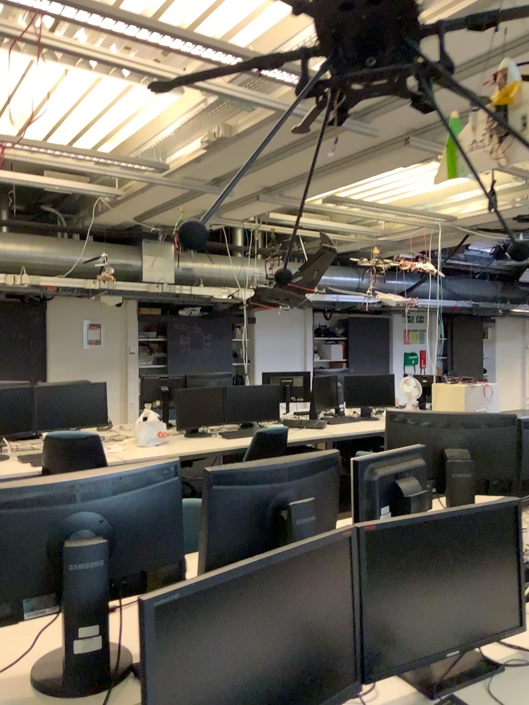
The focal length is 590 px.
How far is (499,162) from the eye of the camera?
151 cm

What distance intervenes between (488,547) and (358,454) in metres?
0.57

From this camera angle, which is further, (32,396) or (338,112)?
(32,396)

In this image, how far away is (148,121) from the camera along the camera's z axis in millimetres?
4062

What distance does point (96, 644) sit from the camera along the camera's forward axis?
1.40 metres

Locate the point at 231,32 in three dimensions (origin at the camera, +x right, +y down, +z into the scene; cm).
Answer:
(-16, -157, 288)

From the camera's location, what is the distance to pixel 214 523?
170 cm

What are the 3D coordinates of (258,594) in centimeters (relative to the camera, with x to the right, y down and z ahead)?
(-1, 48, 116)

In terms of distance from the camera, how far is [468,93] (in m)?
1.13

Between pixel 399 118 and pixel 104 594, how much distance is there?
2.88 m

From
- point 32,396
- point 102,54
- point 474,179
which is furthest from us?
point 32,396

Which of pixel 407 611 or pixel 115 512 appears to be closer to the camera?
pixel 407 611

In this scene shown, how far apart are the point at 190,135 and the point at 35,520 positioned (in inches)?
132

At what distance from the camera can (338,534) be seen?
1.34 meters

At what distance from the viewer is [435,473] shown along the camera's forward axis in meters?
2.39

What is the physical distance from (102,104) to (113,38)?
5.26 feet

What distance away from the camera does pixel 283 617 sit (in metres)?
1.20

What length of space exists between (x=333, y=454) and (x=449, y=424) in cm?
74

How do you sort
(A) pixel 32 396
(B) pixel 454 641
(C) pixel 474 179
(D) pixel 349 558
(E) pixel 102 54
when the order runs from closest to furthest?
(D) pixel 349 558, (B) pixel 454 641, (C) pixel 474 179, (E) pixel 102 54, (A) pixel 32 396

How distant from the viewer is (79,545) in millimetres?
1392

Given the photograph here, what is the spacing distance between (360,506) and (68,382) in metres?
3.34

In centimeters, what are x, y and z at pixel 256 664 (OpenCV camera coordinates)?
(-2, 60, 114)
